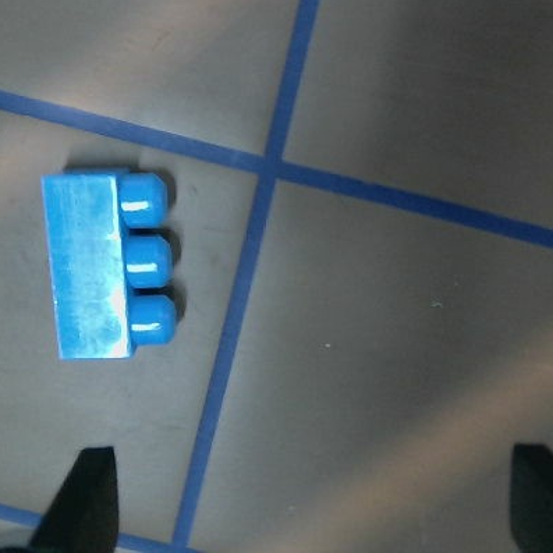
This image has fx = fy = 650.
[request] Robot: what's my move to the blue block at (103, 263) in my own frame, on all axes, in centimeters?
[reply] 9.4 to the left, then 1.8 up, then 16.2 forward
